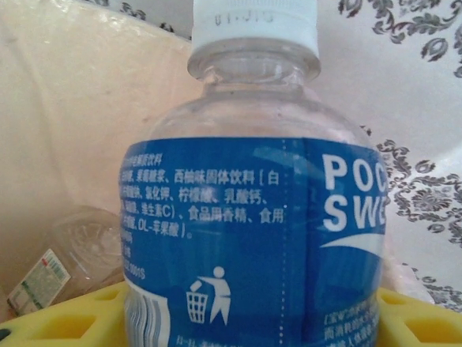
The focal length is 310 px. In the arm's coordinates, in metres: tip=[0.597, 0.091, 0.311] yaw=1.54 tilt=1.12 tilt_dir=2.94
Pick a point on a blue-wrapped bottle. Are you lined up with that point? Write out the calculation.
Blue-wrapped bottle: pixel (253, 216)
Going straight down, the gripper lands at: (250, 300)
Offset right in the image ≈ -0.016 m
Offset up in the image ≈ 0.000 m
Image right, in the arm's axes = (cos(yaw), sin(yaw)) = (cos(1.54), sin(1.54)) = (0.031, 1.000)
Image up, in the arm's axes = (-sin(yaw), cos(yaw)) = (-1.000, 0.031)
Move = offset right × image right + offset up × image up = -0.016 × (0.031, 1.000) + 0.000 × (-1.000, 0.031) = (0.000, -0.016) m
New position = tip + move = (0.597, 0.091) + (0.000, -0.016) = (0.597, 0.075) m
Distance to move = √(0.000² + (-0.016)²) = 0.016 m
Lined up (within 0.02 m)? 0.016 < 0.02, so yes
